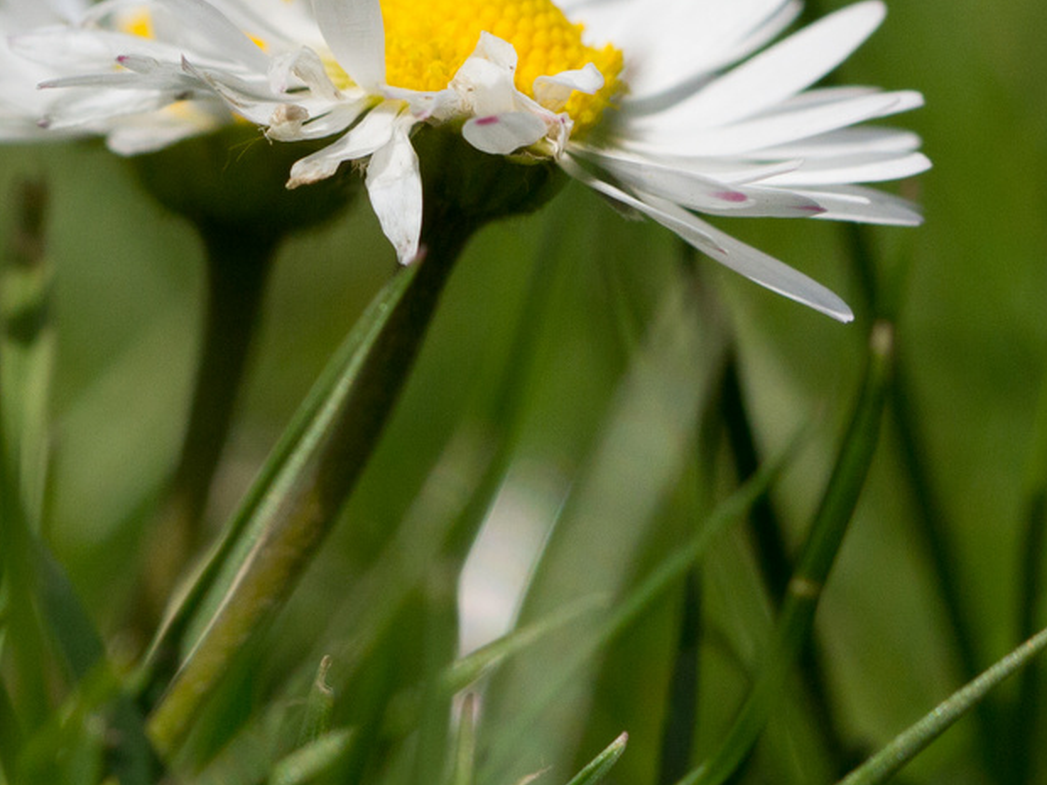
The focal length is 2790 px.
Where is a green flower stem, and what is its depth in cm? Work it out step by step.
Position in the image: (352, 426)
Edges: (166, 748), (493, 164)
Size in the image = √((493 − 166)² + (748 − 164)²) = 669 px
Actual size ≈ 1.7 cm
Depth = focal length × actual size ÷ size in the image = 2790 × 1.7 ÷ 669 = 7.1 cm
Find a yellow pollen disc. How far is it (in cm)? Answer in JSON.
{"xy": [492, 10], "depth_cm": 7.6}
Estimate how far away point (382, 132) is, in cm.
7.2
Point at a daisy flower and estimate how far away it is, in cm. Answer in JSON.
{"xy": [507, 44], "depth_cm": 7.5}
